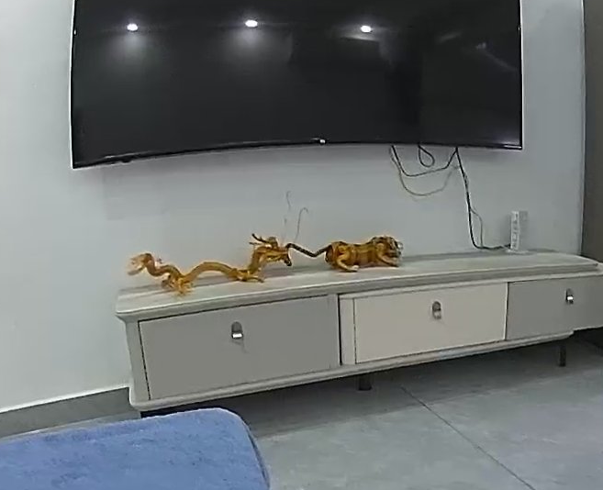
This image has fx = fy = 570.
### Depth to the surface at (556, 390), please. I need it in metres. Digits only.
1.735

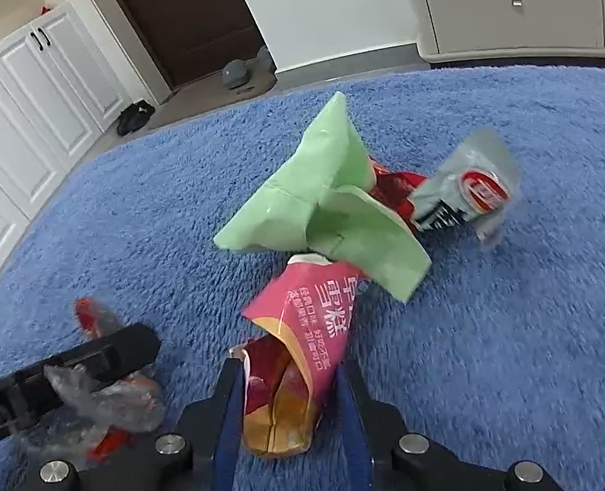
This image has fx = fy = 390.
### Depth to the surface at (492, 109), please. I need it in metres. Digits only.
0.200

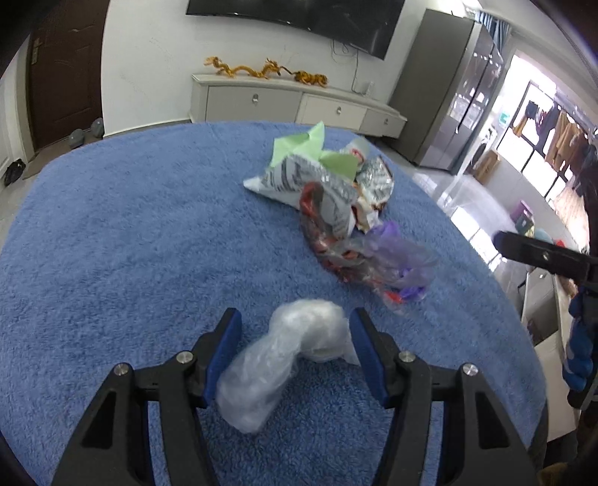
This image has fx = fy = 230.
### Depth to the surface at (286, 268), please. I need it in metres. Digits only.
0.164

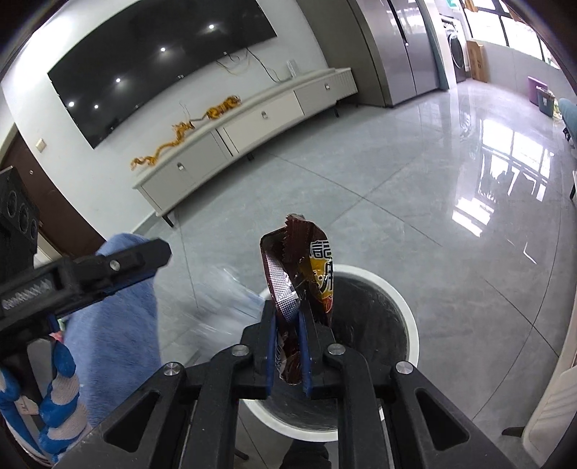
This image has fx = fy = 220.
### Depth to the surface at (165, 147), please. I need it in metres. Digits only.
1.234

